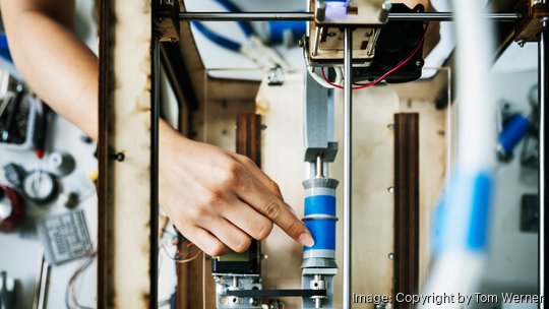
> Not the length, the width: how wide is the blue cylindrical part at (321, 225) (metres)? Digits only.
0.031
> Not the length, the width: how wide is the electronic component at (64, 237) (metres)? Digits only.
0.076
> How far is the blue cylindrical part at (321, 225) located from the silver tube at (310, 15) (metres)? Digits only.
0.243
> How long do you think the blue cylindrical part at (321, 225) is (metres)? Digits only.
0.057
